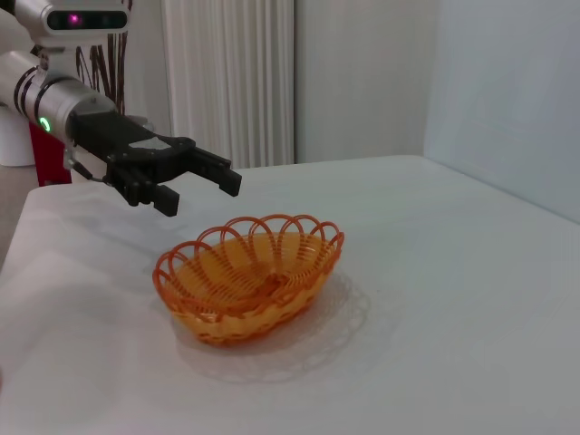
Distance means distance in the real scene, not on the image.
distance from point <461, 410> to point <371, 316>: 0.114 m
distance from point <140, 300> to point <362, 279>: 0.190 m
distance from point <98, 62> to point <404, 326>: 2.163 m
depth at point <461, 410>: 0.329 m
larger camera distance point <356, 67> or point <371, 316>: point <356, 67>
